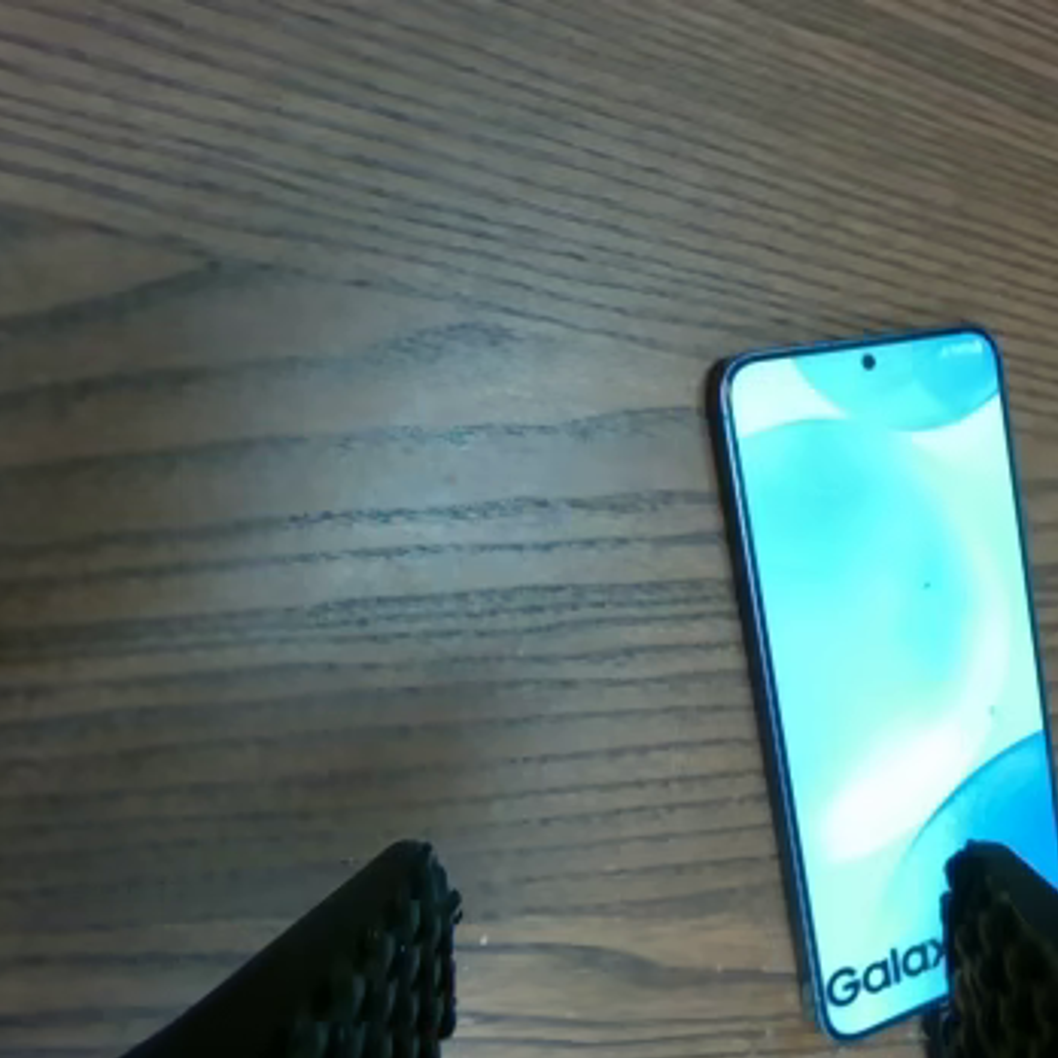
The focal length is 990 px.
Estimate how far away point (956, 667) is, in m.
0.236
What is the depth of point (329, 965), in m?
0.067
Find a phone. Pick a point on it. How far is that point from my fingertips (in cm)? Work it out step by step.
Where the fingertips would meet: at (660, 898), depth ≈ 9.5 cm
Phone: at (867, 475), depth ≈ 22.5 cm
Ahead = object depth − fingertip depth = 22.5 − 9.5 = 13.0 cm
Right of the fingertips ≈ 4.6 cm
Down from the fingertips ≈ -5.0 cm
Distance = √(ahead² + right² + down²) = √(13.0² + 4.6² + (-5.0)²) = 14.7 cm
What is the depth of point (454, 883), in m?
0.200
